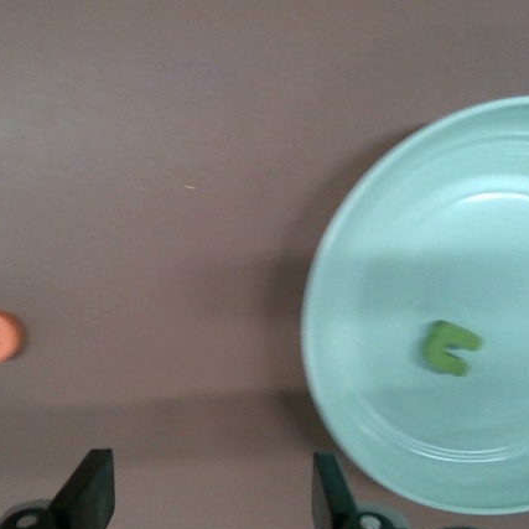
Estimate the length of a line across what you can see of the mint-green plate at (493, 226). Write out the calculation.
Real size ≈ 19.4 cm
Edges: (471, 108), (471, 512)
Size in pixels = 512 - 108 = 404 px
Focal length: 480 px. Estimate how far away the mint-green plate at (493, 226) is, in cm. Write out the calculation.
Depth = focal length × real size / size in pixels = 480 × 19.4 / 404 = 23.0 cm
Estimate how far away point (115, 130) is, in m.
0.223
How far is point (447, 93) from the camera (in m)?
0.223
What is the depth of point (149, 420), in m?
0.252
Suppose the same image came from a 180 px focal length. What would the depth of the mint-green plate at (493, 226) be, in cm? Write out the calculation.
Depth = focal length × real size / size in pixels = 180 × 19.4 / 404 = 8.6 cm
